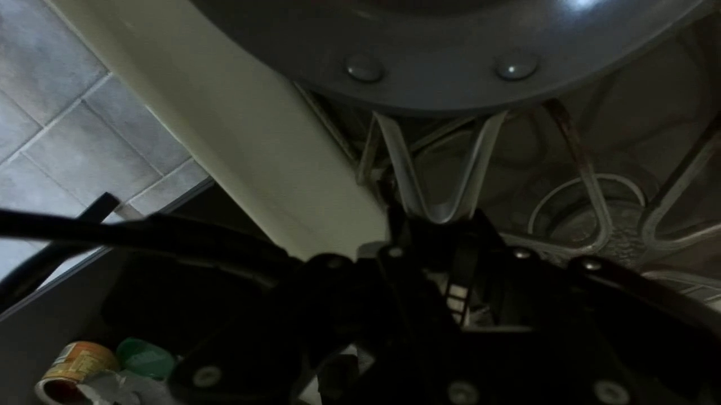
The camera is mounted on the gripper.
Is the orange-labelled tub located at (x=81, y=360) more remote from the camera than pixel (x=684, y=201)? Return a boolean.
true
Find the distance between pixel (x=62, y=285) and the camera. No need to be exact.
roughly 542 millimetres
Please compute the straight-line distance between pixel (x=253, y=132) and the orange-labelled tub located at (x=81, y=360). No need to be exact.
roughly 538 millimetres
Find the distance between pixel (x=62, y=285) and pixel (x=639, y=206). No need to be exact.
roughly 641 millimetres
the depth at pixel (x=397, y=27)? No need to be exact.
roughly 156 millimetres
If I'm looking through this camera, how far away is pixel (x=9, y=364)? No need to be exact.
roughly 649 millimetres
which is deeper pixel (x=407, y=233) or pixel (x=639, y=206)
pixel (x=639, y=206)
